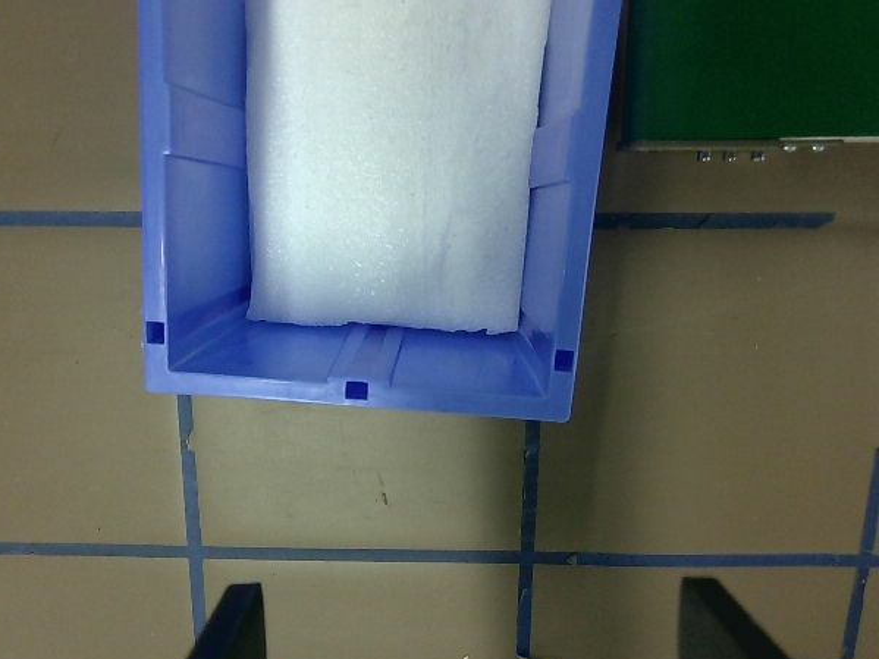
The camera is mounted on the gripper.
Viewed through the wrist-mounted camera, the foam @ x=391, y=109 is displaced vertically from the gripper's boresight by 16.9 cm up.
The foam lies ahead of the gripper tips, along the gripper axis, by 24.1 cm.
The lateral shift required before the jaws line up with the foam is 2.7 cm left.
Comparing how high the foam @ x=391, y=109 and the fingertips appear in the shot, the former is higher.
